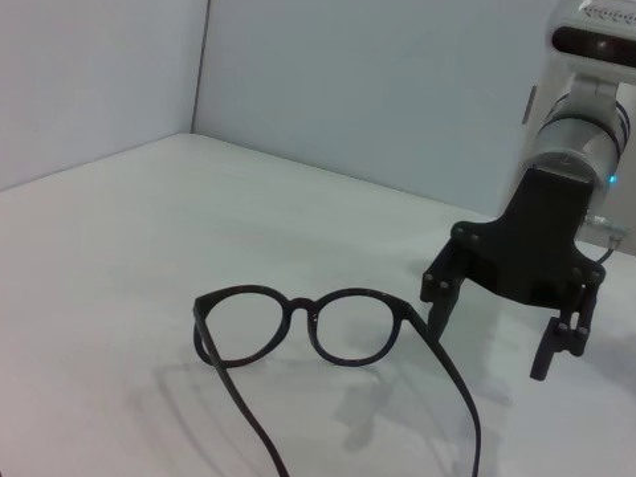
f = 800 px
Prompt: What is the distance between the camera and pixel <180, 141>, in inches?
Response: Around 38.2 inches

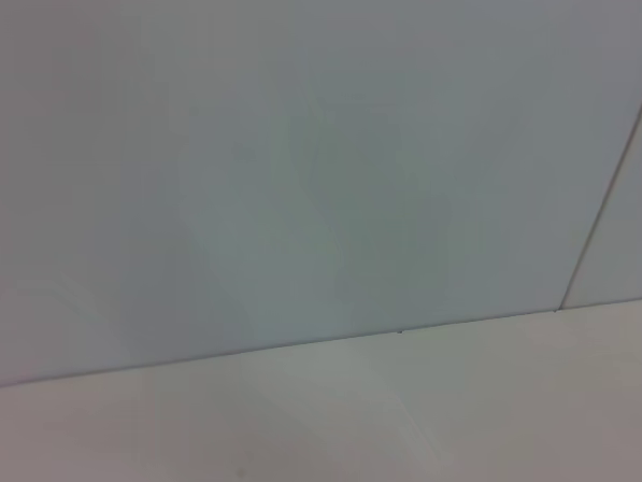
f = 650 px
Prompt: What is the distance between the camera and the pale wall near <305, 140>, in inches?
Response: Around 12.0 inches

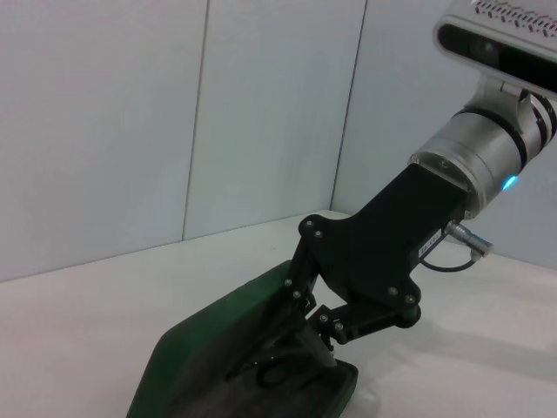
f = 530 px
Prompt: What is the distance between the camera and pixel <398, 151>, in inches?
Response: Around 34.3 inches

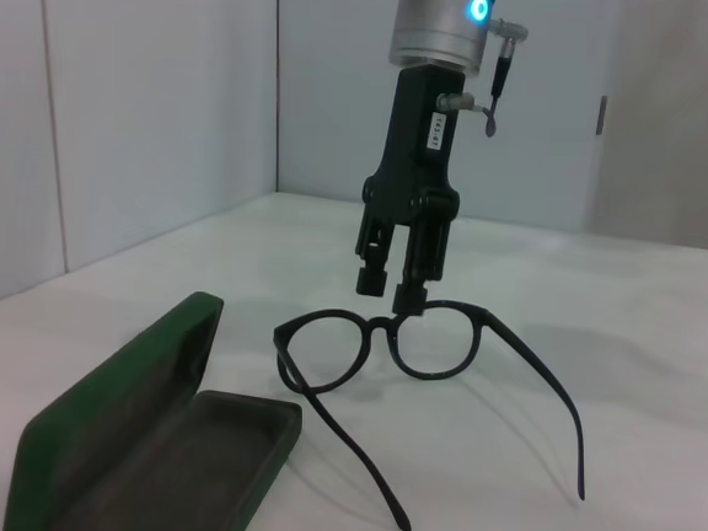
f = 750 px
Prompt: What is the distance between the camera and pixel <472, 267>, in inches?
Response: Around 28.4 inches

